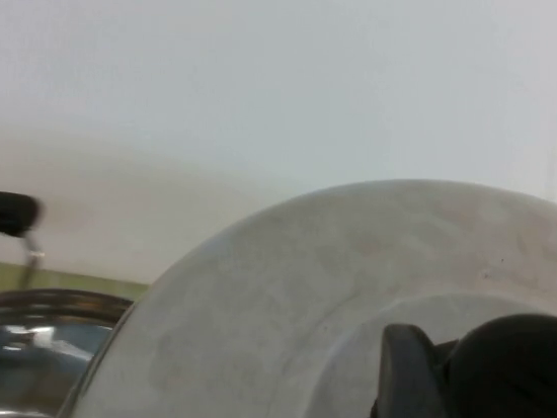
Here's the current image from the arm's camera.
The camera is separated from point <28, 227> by 45.4 centimetres.
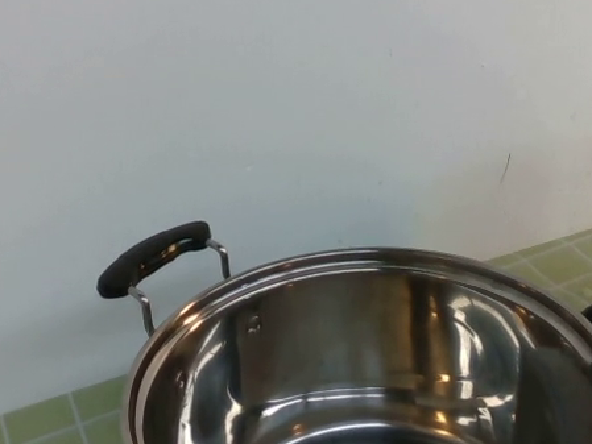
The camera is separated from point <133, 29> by 51.9 centimetres.
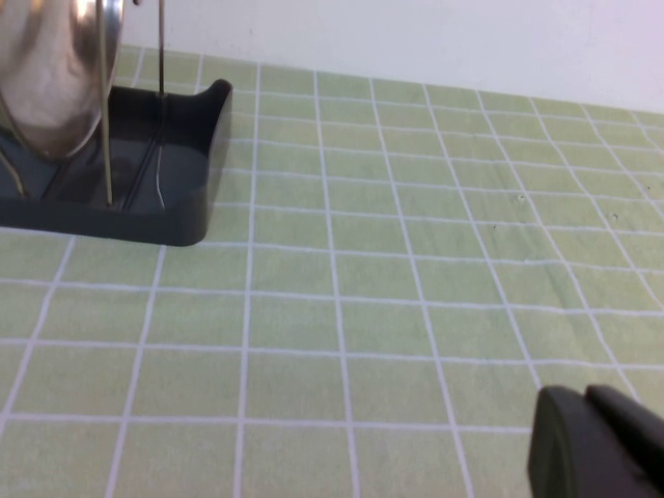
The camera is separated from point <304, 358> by 32.4 centimetres.
